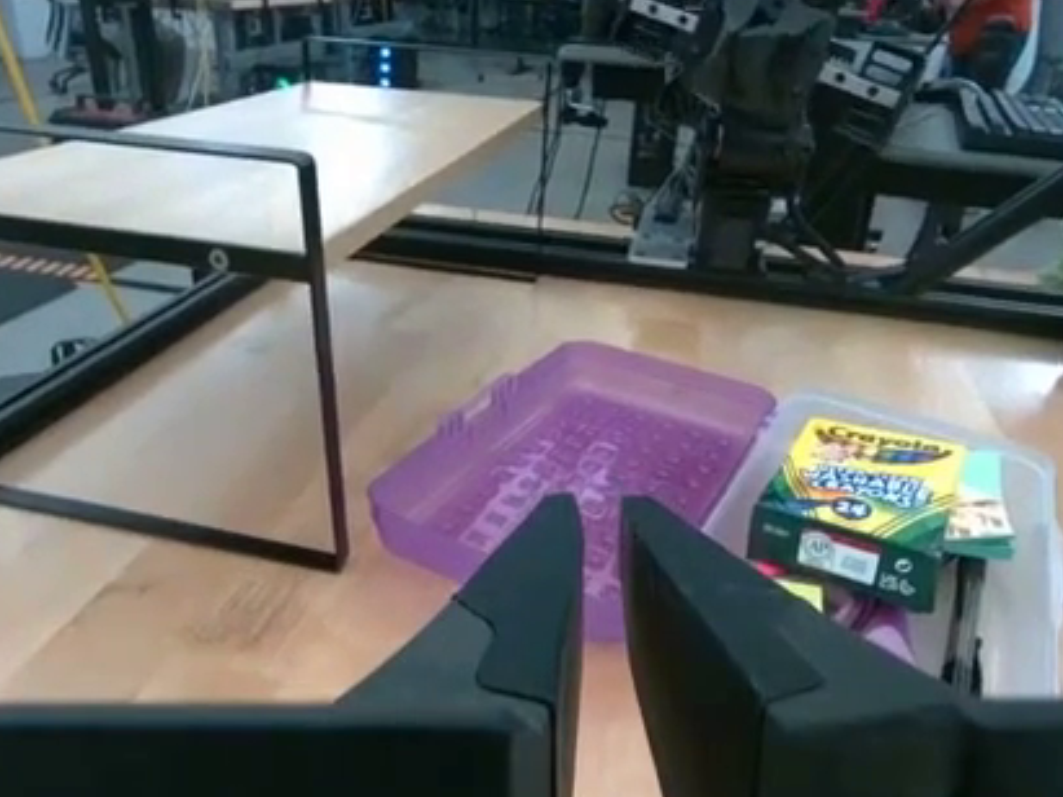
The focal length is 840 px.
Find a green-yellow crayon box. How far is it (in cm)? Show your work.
Pixel: (857, 500)
Edges: (763, 491), (945, 529)
Apparent span = √((945 - 763)² + (529 - 491)²) = 186 px
Real span ≈ 7.1 cm
Depth = focal length · real span / apparent span = 840 · 7.1 / 186 = 32.1 cm
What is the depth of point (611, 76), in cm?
113.0
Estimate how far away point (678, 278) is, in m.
0.698
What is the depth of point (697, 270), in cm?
69.5
